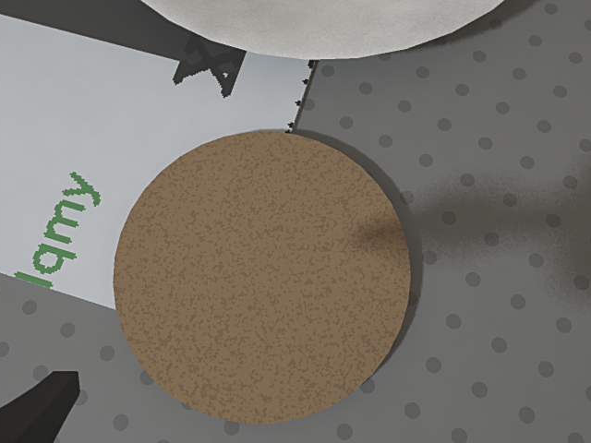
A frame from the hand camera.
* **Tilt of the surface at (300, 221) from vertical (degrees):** 90
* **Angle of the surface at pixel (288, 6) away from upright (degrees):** 67
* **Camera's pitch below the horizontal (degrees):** 73
